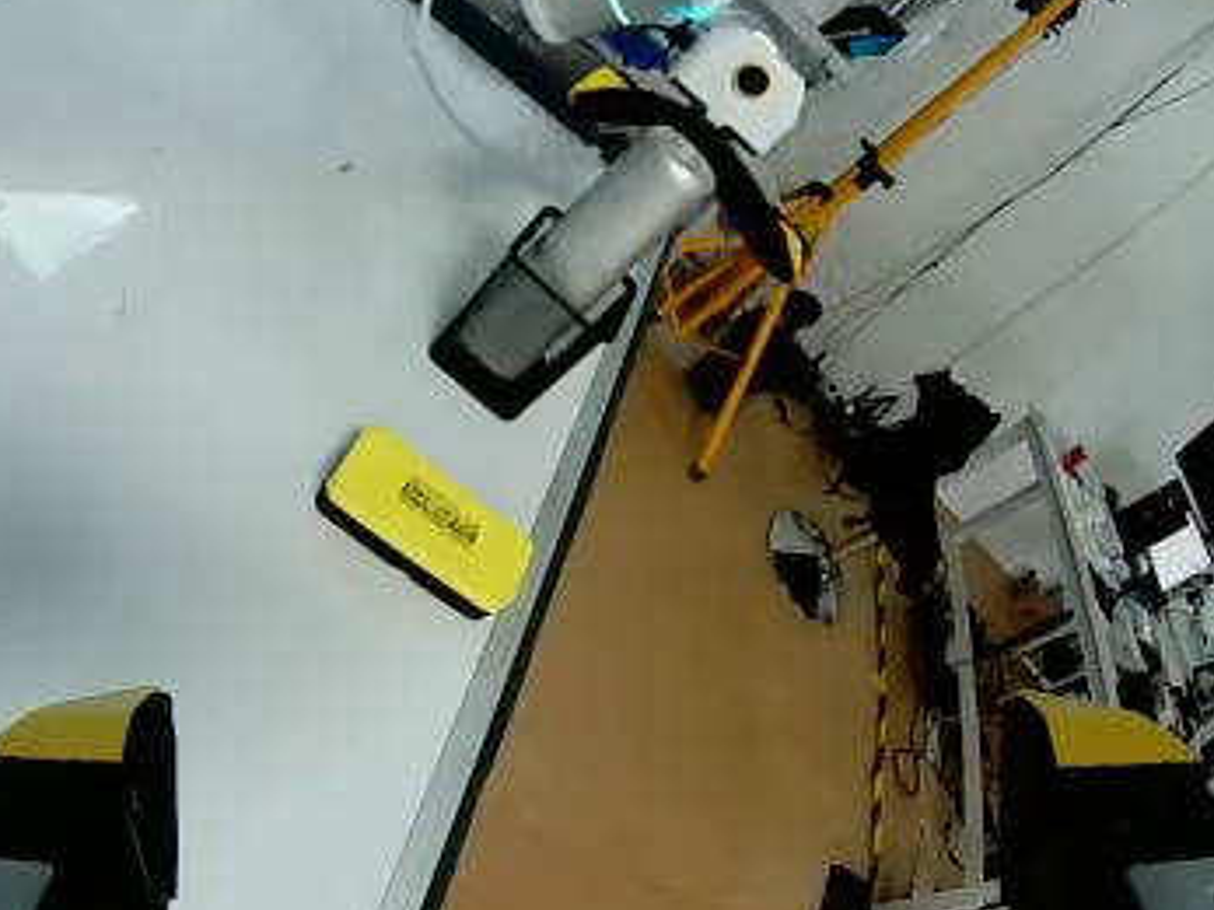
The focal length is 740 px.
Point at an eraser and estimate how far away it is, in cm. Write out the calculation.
Pixel: (428, 512)
Endpoints: (336, 457), (520, 590)
Span in pixels = sqrt((520 - 336)**2 + (590 - 457)**2) = 227 px
Physical span ~ 11.4 cm
Distance = focal length * physical span / span in pixels = 740 * 11.4 / 227 = 37.2 cm
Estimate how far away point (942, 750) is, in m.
2.041
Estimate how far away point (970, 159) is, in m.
2.243
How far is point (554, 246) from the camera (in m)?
0.440
